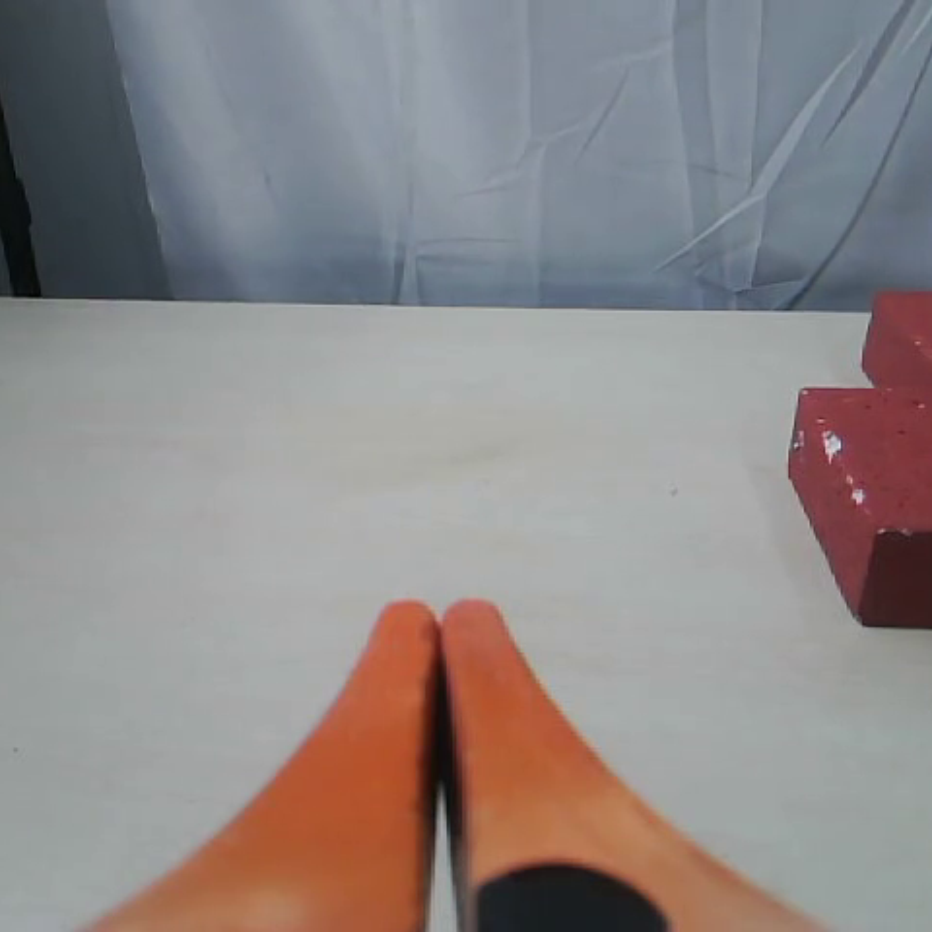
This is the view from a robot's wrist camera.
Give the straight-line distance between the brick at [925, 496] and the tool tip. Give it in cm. About 33.2 cm.
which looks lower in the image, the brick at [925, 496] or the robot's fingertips The robot's fingertips.
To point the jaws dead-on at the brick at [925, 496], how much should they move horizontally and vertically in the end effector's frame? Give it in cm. Right 19.7 cm, then down 9.1 cm.
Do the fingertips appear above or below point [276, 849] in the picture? Above.
